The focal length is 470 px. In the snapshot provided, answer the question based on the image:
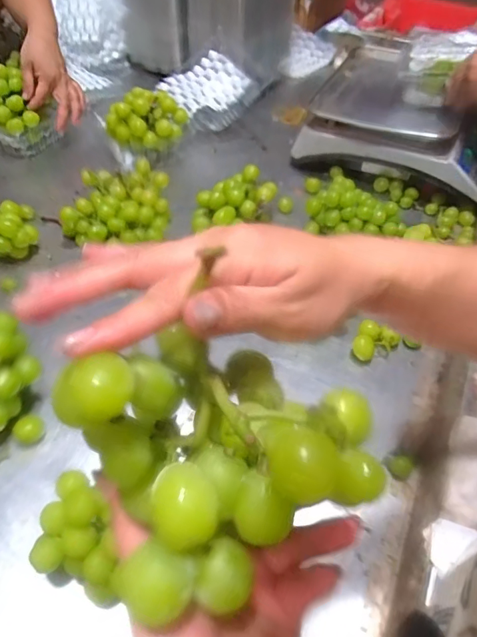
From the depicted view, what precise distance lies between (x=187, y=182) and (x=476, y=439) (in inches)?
26.35

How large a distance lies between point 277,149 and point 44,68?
0.424 metres

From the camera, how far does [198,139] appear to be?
893mm

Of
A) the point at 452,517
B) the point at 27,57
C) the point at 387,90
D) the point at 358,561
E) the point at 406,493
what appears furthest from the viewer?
the point at 387,90

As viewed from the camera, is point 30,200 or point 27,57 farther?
point 30,200

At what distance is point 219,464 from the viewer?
7.42 inches

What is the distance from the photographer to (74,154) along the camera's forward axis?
894 millimetres

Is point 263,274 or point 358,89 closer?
point 263,274

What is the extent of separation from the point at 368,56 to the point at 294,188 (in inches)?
13.56

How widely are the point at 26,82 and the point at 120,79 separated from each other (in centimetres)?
20.6

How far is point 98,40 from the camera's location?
3.370 feet

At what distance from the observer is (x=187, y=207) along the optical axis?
0.880 m

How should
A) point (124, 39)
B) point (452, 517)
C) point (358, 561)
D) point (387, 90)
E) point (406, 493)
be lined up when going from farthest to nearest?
point (124, 39), point (387, 90), point (406, 493), point (358, 561), point (452, 517)

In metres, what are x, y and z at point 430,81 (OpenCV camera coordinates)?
(0.304, -0.376, 0.748)

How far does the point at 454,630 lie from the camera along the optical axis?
217mm

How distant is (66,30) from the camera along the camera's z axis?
3.251 ft

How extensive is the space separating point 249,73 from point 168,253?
685 mm

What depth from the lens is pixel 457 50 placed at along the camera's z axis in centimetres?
72.0

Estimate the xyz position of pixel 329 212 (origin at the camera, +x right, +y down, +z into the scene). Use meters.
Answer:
(0.136, -0.158, 0.705)

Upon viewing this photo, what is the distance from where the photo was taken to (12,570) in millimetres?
414

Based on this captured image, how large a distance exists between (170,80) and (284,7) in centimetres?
29.9

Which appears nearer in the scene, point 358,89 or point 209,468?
point 209,468

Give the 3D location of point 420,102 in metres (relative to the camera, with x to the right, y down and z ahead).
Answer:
(0.303, -0.360, 0.787)
